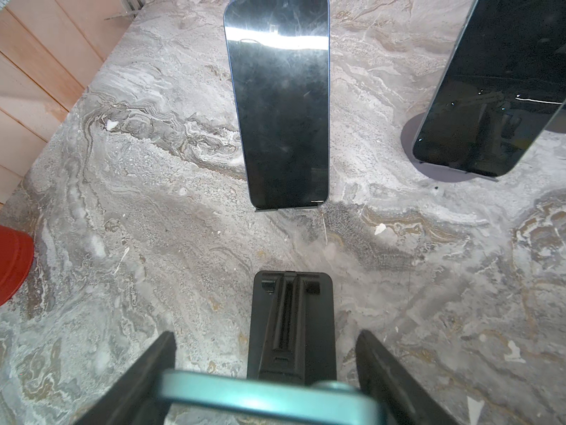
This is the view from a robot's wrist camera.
depth reading for point (212, 403)	7.1 centimetres
distance from camera to point (5, 260)	24.3 centimetres
distance between point (478, 50) and point (5, 260)	47.0 centimetres
point (508, 96)-to-point (2, 71) depth gap	15.4 centimetres
depth reading for point (478, 50)	16.6 centimetres
point (244, 242) z-depth	24.3 centimetres
distance from point (508, 96) to point (244, 242)	23.2 centimetres
